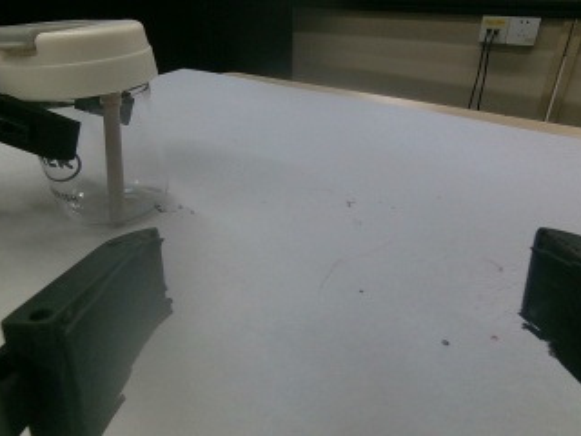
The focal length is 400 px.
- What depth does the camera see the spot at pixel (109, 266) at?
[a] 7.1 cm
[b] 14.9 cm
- [a] 7.1 cm
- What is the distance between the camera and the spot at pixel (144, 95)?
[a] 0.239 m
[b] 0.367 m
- [a] 0.239 m
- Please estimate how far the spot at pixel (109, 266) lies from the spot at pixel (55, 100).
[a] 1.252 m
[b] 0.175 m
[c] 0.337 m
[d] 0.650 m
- [b] 0.175 m
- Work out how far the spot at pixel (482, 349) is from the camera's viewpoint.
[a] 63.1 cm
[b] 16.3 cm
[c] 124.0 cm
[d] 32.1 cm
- [b] 16.3 cm
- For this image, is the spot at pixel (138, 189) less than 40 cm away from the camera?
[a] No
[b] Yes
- [b] Yes
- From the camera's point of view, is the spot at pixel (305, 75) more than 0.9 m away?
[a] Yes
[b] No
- [a] Yes
